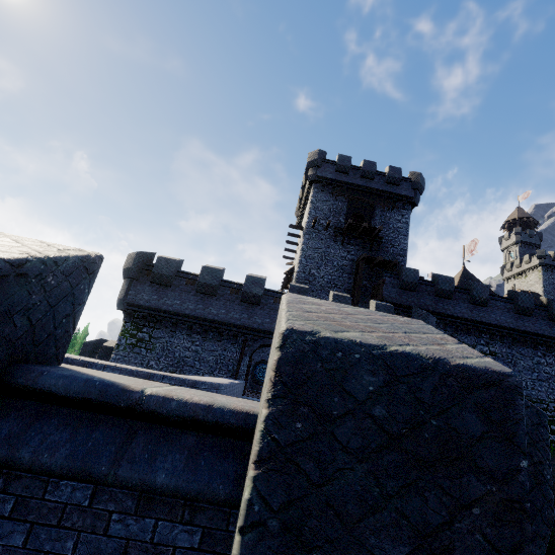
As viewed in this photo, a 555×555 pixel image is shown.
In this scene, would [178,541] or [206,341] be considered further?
[206,341]

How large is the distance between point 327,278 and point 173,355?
13983 mm

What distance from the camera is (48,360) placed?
254 cm

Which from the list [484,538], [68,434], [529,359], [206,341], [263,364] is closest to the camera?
[484,538]

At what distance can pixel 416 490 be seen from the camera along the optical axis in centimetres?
149

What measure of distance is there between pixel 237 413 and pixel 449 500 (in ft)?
4.13

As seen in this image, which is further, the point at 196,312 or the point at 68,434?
the point at 196,312

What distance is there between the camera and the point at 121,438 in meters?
2.05

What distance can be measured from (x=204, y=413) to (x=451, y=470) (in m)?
1.44

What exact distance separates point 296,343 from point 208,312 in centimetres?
2057

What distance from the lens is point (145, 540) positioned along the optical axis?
1965mm

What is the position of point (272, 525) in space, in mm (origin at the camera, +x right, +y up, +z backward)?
(-16, -1085, -1425)

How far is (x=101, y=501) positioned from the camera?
2.01 meters

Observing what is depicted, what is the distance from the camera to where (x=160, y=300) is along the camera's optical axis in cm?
2169

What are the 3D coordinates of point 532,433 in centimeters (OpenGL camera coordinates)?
(319, -196, -389)

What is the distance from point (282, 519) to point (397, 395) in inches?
30.4

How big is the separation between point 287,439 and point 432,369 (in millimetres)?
833

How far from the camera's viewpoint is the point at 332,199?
100 feet

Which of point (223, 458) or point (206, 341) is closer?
point (223, 458)

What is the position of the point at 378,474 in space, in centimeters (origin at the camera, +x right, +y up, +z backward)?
(48, -93, -150)

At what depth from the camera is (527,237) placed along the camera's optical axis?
71.3 meters

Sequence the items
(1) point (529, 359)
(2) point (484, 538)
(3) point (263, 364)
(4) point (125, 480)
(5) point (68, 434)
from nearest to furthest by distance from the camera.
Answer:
(2) point (484, 538)
(4) point (125, 480)
(5) point (68, 434)
(1) point (529, 359)
(3) point (263, 364)

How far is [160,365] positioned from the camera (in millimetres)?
20939
